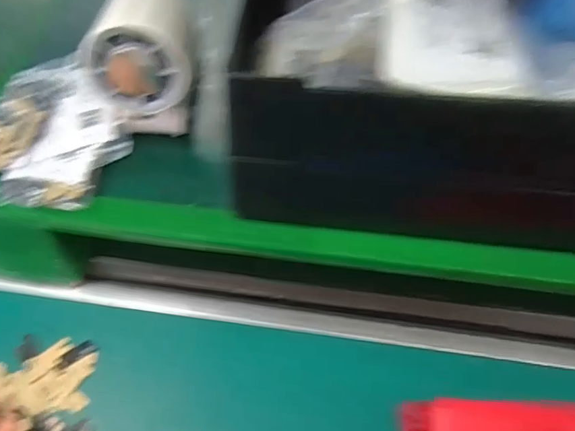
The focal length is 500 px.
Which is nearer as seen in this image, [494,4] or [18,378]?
[494,4]

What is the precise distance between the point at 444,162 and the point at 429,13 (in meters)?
0.100

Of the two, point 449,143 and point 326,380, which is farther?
point 326,380

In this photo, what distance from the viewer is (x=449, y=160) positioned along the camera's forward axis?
34.0 cm

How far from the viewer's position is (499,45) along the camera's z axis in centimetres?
27.0

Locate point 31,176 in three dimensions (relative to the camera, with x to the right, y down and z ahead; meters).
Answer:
(-0.171, -0.026, 0.307)

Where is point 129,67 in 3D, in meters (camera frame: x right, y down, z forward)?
(-0.094, -0.088, 0.285)

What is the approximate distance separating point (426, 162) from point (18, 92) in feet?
0.969

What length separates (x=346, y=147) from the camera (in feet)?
1.159

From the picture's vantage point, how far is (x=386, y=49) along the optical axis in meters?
0.254

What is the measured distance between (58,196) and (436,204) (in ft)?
0.808

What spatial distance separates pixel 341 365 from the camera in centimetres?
58.4

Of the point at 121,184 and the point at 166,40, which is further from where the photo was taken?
the point at 121,184

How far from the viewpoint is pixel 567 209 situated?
1.016 ft

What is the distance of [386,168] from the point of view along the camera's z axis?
0.352 m

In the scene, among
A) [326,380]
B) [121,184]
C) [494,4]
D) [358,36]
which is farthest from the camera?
[326,380]

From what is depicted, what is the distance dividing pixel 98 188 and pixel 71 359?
14.0 cm

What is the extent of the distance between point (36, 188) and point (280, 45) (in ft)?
0.584

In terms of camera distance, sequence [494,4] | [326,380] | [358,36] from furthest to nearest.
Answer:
[326,380], [494,4], [358,36]

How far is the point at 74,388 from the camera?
1.111 feet

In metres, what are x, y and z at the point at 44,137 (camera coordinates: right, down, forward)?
(-0.168, -0.054, 0.321)

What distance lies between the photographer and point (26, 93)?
1.126ft

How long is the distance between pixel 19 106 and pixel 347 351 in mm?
433
